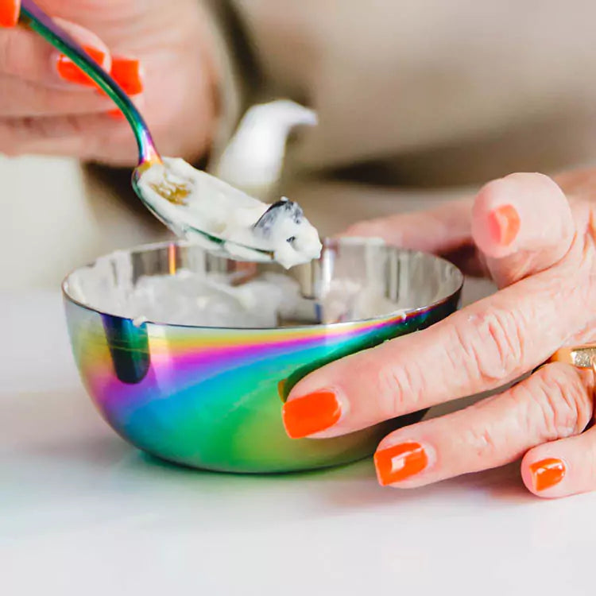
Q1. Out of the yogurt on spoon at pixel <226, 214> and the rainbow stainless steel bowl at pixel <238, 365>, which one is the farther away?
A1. The yogurt on spoon.

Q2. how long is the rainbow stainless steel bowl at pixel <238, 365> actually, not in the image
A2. 10.6 cm.

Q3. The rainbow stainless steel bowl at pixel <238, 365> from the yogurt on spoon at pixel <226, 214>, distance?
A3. 7.3 cm.

